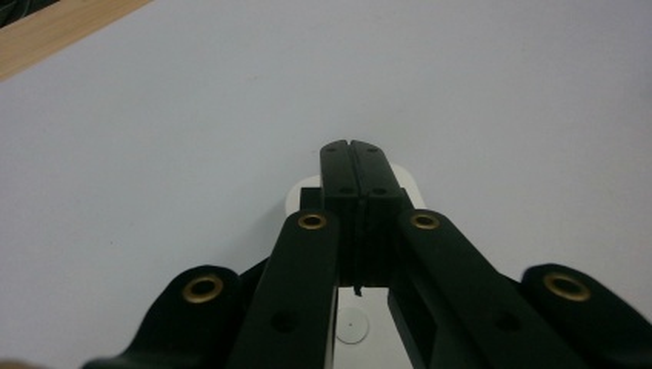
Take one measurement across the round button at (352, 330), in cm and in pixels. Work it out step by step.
Actual size ≈ 1.4 cm
Edge pixels: (352, 308), (352, 343)
Size in pixels = 343 - 308 = 35 px
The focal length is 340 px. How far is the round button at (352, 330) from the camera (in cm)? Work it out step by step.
Distance = focal length * actual size / size in pixels = 340 * 1.4 / 35 = 13.6 cm
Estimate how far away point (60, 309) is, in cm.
17.3
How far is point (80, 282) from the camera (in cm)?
18.0
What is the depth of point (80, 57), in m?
0.266
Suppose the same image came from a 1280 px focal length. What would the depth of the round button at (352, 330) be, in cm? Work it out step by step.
Distance = focal length * actual size / size in pixels = 1280 * 1.4 / 35 = 51.2 cm
